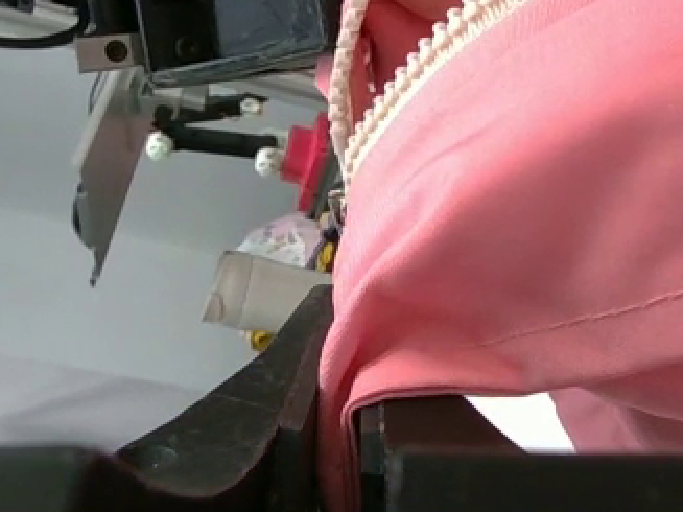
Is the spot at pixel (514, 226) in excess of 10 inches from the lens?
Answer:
no
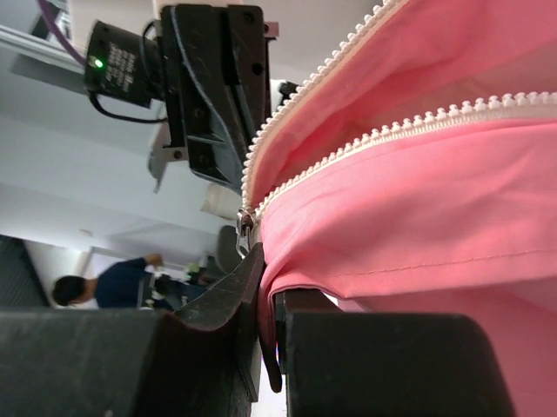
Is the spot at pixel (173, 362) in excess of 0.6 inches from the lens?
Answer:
yes
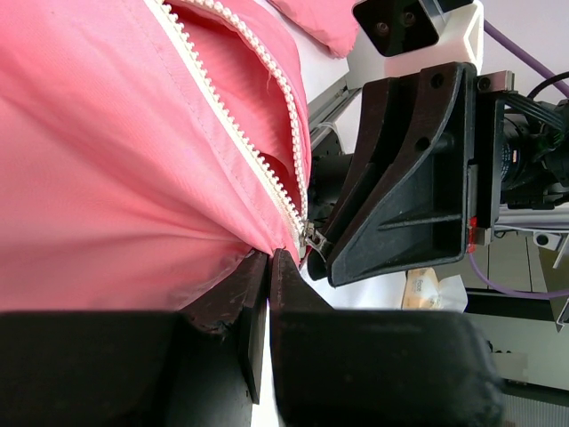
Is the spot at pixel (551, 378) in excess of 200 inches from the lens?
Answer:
no
